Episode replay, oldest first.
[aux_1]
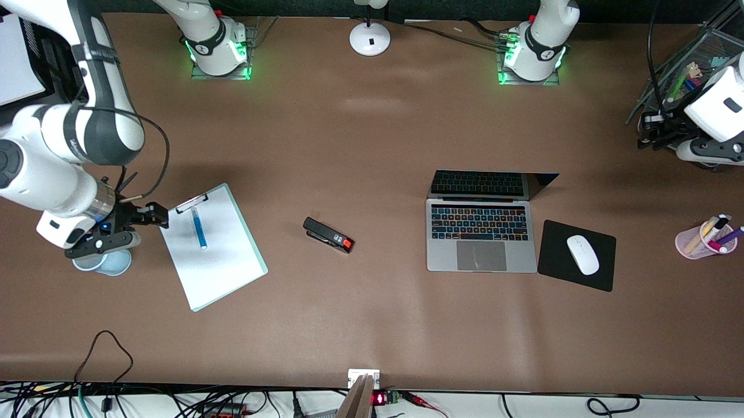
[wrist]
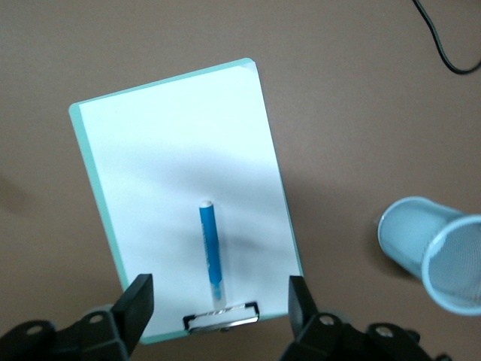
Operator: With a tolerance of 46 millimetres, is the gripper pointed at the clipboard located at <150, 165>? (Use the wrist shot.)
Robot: No
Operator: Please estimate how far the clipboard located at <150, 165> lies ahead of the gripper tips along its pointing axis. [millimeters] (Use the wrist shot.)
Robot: About 188 millimetres
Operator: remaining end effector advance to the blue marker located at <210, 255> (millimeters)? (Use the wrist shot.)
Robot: About 174 millimetres
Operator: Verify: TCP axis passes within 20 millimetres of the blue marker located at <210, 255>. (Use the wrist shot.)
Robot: No
